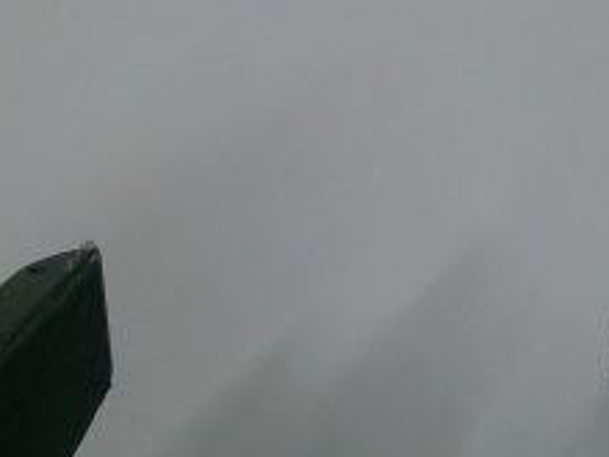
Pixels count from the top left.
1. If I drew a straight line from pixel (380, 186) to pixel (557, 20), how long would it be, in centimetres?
around 8.2 centimetres
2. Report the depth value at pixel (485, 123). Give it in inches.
around 6.7 inches
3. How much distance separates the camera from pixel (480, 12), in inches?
around 7.5 inches
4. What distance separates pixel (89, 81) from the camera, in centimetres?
around 19.3 centimetres
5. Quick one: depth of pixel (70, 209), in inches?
around 6.6 inches
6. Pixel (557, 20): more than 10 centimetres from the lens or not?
yes
